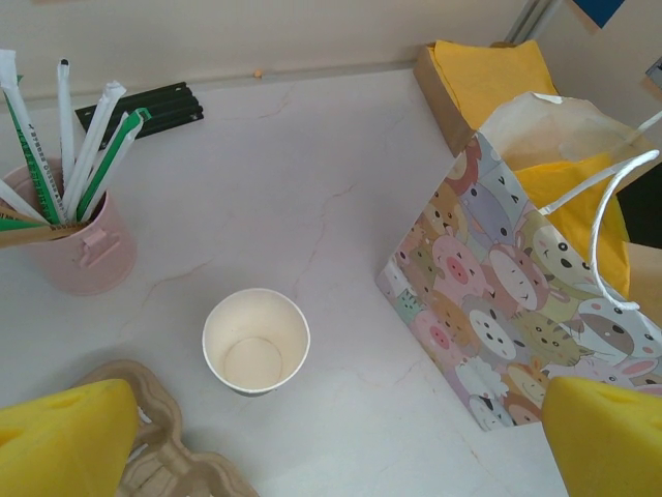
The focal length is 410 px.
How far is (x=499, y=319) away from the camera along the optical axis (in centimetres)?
33.2

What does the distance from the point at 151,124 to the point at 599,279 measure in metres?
0.538

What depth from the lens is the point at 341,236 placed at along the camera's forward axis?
53.3cm

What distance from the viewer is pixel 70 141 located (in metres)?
0.364

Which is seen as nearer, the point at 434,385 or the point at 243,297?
the point at 243,297

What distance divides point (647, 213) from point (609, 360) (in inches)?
3.87

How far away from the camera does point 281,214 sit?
1.742 feet

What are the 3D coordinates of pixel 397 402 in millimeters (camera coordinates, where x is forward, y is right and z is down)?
(443, 72, 168)

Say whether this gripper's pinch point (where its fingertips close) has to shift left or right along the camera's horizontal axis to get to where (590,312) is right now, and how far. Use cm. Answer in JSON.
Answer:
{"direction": "right", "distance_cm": 16.0}

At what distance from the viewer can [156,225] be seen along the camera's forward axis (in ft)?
1.605

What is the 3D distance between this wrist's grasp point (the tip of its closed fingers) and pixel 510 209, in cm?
22.1

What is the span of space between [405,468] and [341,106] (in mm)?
515

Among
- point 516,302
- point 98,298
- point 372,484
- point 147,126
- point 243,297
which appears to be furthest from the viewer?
point 147,126

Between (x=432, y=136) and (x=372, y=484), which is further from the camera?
(x=432, y=136)

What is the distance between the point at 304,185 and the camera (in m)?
0.561

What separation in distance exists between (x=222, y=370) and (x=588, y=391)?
36.9 cm

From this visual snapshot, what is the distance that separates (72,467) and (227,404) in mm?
360

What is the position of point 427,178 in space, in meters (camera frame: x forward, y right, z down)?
(0.612, 0.144, -0.104)

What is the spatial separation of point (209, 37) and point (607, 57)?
0.656 metres

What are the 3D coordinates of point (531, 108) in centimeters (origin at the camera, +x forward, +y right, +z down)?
(32.5, 16.0, -11.2)

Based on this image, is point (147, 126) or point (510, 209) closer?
point (510, 209)

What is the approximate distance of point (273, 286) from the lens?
48.0 cm

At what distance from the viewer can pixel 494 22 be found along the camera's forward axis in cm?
77.5

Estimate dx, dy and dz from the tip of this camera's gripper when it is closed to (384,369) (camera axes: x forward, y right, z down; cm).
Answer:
(36.4, 5.8, 10.2)

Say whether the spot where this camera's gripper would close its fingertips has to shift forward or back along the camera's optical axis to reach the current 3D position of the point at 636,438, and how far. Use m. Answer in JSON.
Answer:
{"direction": "back", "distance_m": 0.027}

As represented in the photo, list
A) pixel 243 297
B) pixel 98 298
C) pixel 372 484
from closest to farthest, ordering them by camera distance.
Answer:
1. pixel 243 297
2. pixel 372 484
3. pixel 98 298

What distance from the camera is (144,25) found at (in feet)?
1.766
